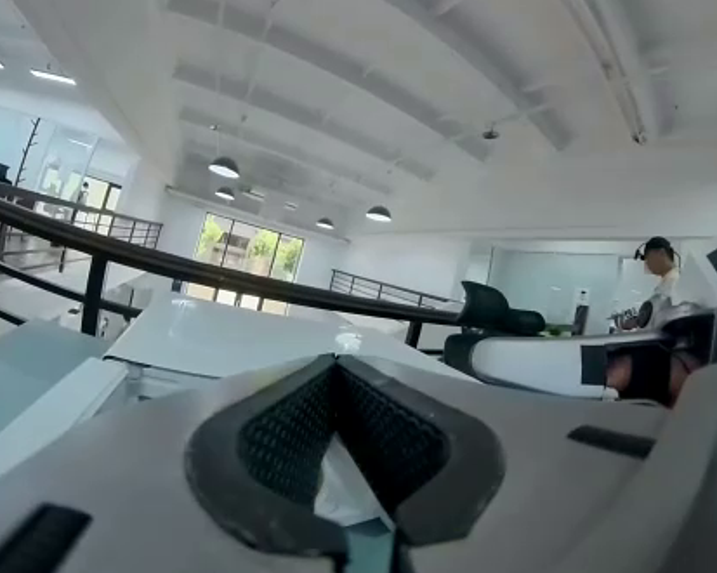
depth reading for the spot at (193,33) (meters): 2.05
3D distance between the spot at (193,33) and the spot at (389,174) (meters): 4.57
camera distance the spot at (327,278) minus the spot at (245,131) (meters): 1.73
true distance the spot at (490,155) to the spot at (245,131) (meters): 4.74
extra depth of the spot at (490,155) over the spot at (540,118) (meters): 1.29
the spot at (389,174) distance from lens (meters): 5.50
depth of the spot at (558,56) (meters): 1.72
